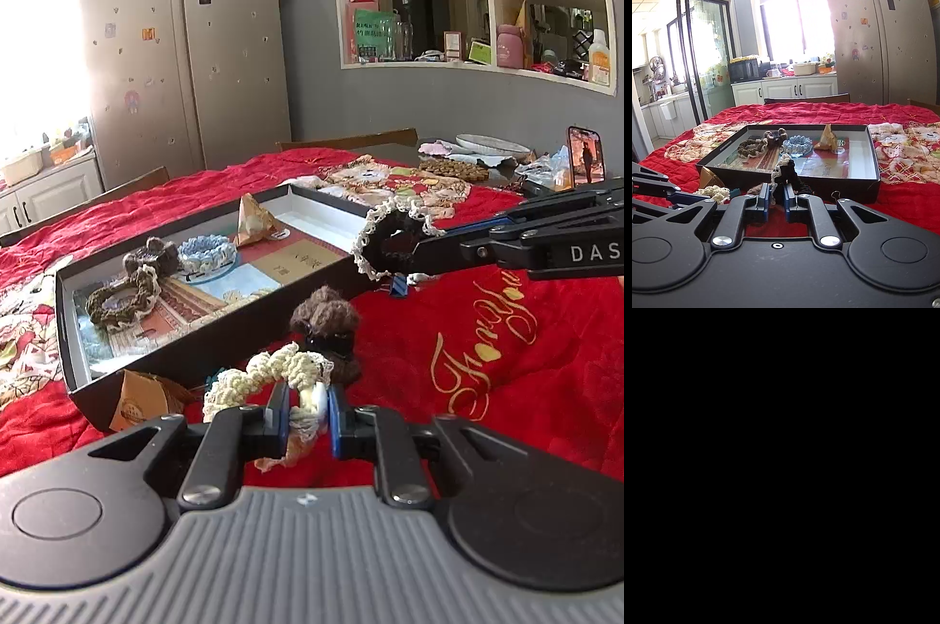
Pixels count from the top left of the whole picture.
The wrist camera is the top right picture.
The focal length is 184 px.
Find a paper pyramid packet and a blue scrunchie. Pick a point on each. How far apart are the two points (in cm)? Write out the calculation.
Paper pyramid packet: pixel (827, 138), depth ~ 37.1 cm
Blue scrunchie: pixel (798, 144), depth ~ 37.8 cm
Offset across the image ~ 6.3 cm
Depth offset = 37.8 - 37.1 = 0.7 cm
Distance = sqrt(offset across the image**2 + depth offset**2) = sqrt(6.3**2 + 0.7**2) = 6.3 cm
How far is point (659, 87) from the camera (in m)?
3.34
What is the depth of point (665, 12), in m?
2.23
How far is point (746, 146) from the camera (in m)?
0.44
